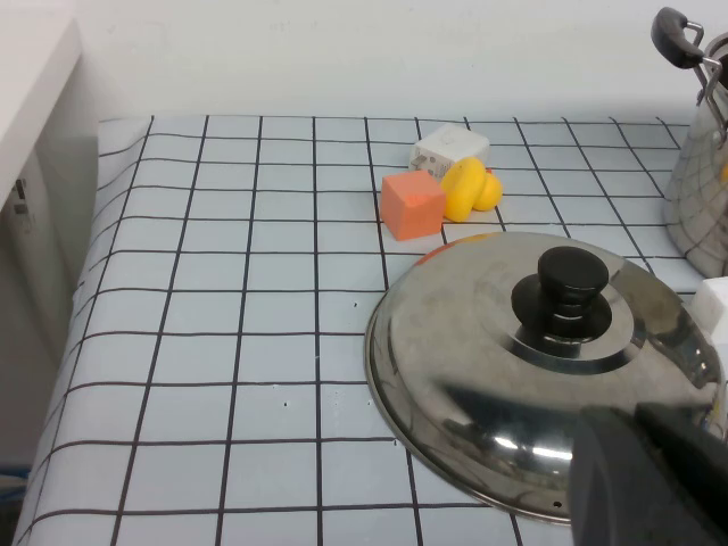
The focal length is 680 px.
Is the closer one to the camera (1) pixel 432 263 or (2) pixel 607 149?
(1) pixel 432 263

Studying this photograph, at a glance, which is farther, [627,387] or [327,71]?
[327,71]

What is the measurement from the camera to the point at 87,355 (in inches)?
16.06

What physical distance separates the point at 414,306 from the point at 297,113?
331 millimetres

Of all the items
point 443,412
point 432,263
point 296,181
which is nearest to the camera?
point 443,412

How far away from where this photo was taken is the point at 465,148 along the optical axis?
0.560 m

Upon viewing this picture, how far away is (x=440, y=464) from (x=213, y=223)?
258 mm

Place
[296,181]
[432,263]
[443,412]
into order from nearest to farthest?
[443,412] → [432,263] → [296,181]

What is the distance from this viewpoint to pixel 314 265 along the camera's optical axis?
47.9 centimetres

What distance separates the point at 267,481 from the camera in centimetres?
34.4

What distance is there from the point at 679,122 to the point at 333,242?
0.408 metres

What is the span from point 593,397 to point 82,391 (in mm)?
274

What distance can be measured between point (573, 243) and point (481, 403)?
197 mm

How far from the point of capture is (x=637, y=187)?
58.7 cm

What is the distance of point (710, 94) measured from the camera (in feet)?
1.507

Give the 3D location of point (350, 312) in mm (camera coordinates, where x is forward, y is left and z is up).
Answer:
(444, 6, -19)

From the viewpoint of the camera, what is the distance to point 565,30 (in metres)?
0.638

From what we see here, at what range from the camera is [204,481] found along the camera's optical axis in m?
0.342

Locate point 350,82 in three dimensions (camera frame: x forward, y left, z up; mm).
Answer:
(650, 8, 189)

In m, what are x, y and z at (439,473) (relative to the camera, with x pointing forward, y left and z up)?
(0.350, -0.041, -0.097)

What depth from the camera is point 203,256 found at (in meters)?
0.479

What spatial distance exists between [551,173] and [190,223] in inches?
12.13

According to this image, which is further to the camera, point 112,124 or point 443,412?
point 112,124
